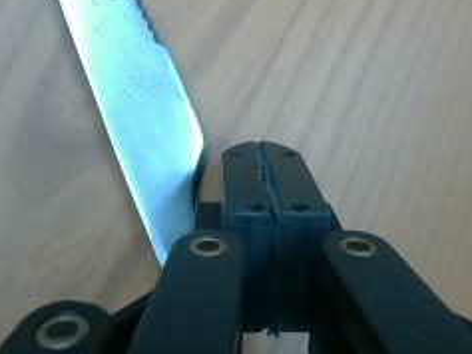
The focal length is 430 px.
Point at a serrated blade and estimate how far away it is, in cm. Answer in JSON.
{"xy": [134, 86], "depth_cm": 10.7}
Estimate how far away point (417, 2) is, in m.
0.126
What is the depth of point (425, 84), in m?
0.125
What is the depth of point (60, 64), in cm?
10.4
